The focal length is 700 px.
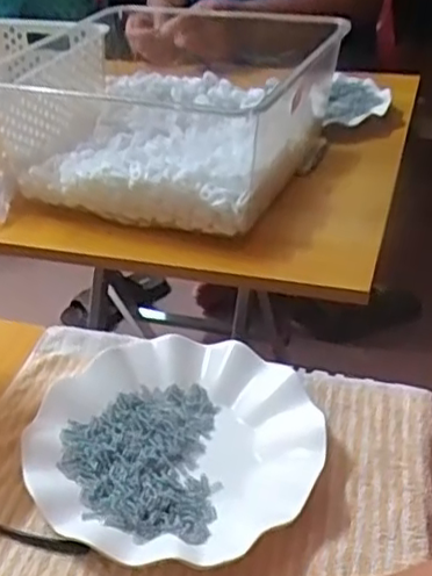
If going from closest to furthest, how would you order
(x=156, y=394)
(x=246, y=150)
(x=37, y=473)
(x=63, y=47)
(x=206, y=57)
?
(x=37, y=473), (x=156, y=394), (x=246, y=150), (x=63, y=47), (x=206, y=57)

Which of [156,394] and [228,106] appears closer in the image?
[156,394]

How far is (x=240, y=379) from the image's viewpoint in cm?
49.4

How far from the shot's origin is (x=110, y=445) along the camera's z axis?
0.435 metres

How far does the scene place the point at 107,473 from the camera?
0.417 m

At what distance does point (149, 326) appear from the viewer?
1298 mm

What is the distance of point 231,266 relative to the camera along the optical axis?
2.129ft

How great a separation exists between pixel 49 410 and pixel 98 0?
4.364ft

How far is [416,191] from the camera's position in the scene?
1602 millimetres

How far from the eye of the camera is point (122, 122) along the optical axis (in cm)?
81.4

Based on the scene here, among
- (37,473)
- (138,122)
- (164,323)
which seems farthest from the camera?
(164,323)

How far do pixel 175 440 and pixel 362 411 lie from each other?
126 mm

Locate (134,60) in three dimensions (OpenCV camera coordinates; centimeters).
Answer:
(-13.9, -38.1, 120.1)

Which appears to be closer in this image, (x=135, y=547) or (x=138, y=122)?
(x=135, y=547)

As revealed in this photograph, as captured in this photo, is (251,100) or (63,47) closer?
(251,100)

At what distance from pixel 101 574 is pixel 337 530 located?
0.134m

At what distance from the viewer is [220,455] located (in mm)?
441

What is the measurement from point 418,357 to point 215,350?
0.949 metres

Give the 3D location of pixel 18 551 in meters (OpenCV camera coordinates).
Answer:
(-0.114, 0.151, 0.391)

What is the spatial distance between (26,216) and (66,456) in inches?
14.88

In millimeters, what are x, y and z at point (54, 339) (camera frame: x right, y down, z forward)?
(-129, 41, 552)

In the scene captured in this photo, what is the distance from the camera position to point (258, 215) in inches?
25.92

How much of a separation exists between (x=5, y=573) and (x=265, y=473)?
0.528 feet
